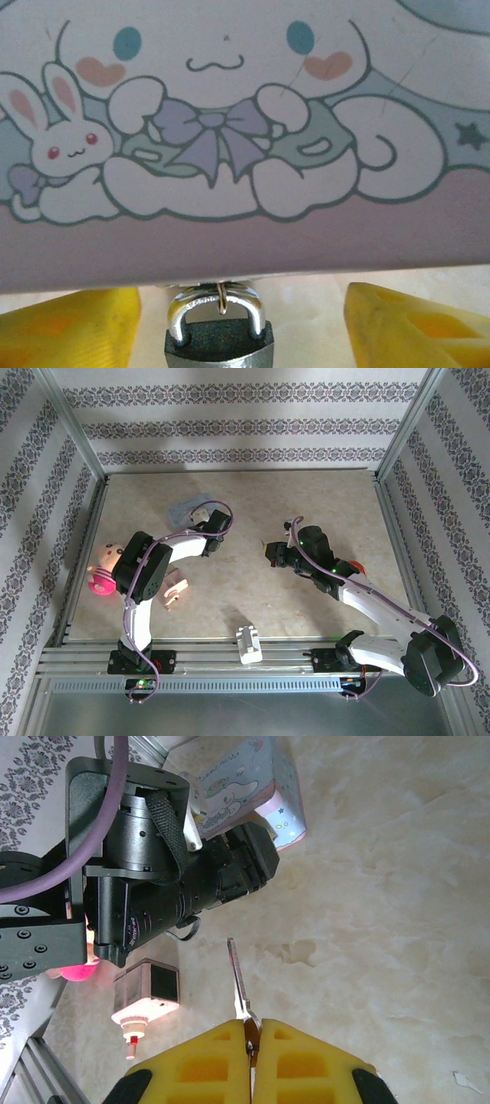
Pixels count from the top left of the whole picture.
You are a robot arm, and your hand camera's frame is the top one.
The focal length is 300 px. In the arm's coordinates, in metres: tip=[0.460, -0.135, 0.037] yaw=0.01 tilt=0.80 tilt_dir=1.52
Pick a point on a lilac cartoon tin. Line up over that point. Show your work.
Lilac cartoon tin: pixel (230, 138)
Where the gripper would land: (242, 296)
Offset right in the picture ≈ -0.006 m
Offset up in the picture ≈ 0.026 m
Picture right, in the arm's axes = (cos(yaw), sin(yaw)) = (cos(0.01), sin(0.01)) = (1.000, 0.010)
Picture up, in the arm's axes = (-sin(yaw), cos(yaw)) = (-0.010, 1.000)
Move = offset right * picture right + offset up * picture up = -0.006 * (1.000, 0.010) + 0.026 * (-0.010, 1.000) = (-0.006, 0.026) m
Target = tip + move = (0.460, -0.135) + (-0.006, 0.026) = (0.454, -0.109) m
Distance to move = sqrt((-0.006)^2 + 0.026^2) = 0.027 m
Already lined up (within 0.02 m)? 0.027 >= 0.02, so no
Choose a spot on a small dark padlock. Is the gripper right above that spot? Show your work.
Small dark padlock: pixel (219, 339)
Where the gripper would land: (242, 296)
Offset right in the picture ≈ -0.007 m
Offset up in the picture ≈ -0.013 m
Picture right, in the arm's axes = (cos(yaw), sin(yaw)) = (cos(0.01), sin(0.01)) = (1.000, 0.010)
Picture up, in the arm's axes = (-sin(yaw), cos(yaw)) = (-0.010, 1.000)
Move = offset right * picture right + offset up * picture up = -0.007 * (1.000, 0.010) + (-0.013) * (-0.010, 1.000) = (-0.007, -0.013) m
Target = tip + move = (0.460, -0.135) + (-0.007, -0.013) = (0.453, -0.148) m
Distance to move = sqrt((-0.007)^2 + (-0.013)^2) = 0.015 m
Lined up (within 0.02 m)? 0.015 < 0.02, so yes
